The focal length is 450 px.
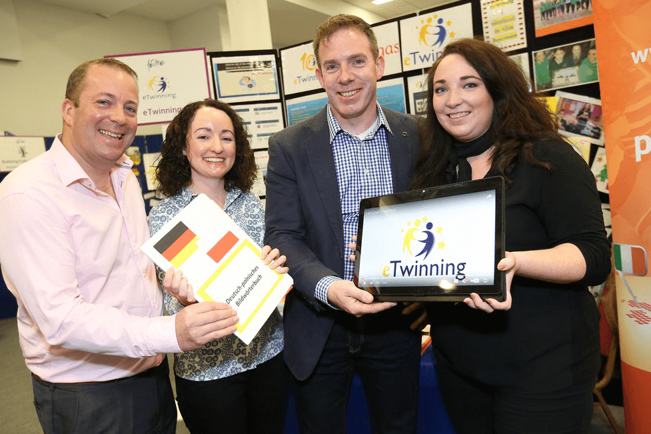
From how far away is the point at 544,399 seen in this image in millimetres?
1349

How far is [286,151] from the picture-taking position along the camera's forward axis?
1.85 meters

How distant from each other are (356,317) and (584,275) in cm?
79

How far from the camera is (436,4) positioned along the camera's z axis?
33.8 feet

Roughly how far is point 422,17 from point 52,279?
3.19 m

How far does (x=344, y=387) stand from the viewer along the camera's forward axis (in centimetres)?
182

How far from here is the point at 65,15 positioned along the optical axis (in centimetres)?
842

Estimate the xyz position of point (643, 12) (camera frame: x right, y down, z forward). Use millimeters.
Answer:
(1441, -928, 2052)

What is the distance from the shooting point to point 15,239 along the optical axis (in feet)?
4.59

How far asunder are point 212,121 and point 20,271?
1029 millimetres

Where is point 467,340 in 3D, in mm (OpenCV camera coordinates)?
(460, 399, 1473)

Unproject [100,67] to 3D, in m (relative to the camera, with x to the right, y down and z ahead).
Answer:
(-0.83, -0.55, 1.66)

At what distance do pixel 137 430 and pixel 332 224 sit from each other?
1.03 metres

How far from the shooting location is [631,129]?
217cm

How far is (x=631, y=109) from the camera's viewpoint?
7.06ft

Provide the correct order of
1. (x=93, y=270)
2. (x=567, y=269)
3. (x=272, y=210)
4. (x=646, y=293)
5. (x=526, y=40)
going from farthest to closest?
(x=526, y=40) > (x=646, y=293) > (x=272, y=210) > (x=93, y=270) > (x=567, y=269)

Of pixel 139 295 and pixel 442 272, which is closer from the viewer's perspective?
pixel 442 272

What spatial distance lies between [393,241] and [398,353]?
0.56 m

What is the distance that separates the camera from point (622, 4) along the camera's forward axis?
6.93ft

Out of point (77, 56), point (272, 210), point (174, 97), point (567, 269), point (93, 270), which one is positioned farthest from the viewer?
point (77, 56)

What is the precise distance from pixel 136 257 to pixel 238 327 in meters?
0.52

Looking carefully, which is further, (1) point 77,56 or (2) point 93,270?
(1) point 77,56

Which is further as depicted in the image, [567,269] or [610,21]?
[610,21]
